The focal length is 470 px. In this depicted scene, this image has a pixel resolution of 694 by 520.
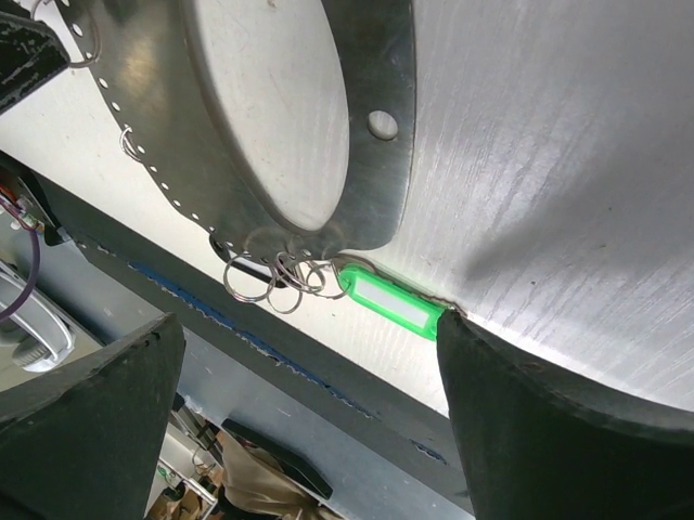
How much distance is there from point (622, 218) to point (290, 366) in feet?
0.776

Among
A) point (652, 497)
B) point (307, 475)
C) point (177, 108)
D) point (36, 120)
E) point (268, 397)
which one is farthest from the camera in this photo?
point (307, 475)

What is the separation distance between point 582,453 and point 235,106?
0.430 feet

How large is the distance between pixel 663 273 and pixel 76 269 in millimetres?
518

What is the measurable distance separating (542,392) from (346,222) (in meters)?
0.093

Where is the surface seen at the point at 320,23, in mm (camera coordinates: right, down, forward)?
(-7, -56, 111)

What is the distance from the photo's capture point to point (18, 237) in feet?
1.760

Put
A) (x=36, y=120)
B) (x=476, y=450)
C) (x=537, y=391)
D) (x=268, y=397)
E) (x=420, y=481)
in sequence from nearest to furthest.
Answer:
(x=537, y=391), (x=476, y=450), (x=36, y=120), (x=420, y=481), (x=268, y=397)

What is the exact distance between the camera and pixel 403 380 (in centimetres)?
22.8

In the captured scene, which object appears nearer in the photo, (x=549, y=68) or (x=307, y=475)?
(x=549, y=68)

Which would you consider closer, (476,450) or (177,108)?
(476,450)

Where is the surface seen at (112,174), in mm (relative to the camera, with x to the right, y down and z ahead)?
(-128, -46, 245)

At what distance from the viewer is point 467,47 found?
0.097 meters

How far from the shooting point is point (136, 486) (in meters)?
0.104

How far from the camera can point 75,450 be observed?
0.253ft

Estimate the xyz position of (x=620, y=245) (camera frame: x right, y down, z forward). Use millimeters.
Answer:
(62, -3, 111)

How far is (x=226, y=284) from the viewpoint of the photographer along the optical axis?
26.4cm

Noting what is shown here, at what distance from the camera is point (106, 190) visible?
0.877 feet

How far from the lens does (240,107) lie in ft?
0.488

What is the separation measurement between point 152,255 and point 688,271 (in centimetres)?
28.6

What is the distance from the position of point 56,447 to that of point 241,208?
0.437ft

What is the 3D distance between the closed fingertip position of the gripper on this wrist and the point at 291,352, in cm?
15.2

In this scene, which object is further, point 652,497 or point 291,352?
point 291,352

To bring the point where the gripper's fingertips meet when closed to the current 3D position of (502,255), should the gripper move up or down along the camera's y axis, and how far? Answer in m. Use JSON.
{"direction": "up", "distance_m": 0.020}

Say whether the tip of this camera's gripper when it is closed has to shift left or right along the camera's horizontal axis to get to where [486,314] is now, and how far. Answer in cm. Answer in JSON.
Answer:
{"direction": "right", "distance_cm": 5.8}

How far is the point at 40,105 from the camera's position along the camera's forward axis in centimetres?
23.2

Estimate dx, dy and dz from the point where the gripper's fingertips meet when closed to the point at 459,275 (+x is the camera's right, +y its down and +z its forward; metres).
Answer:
(0.047, -0.014, 0.002)
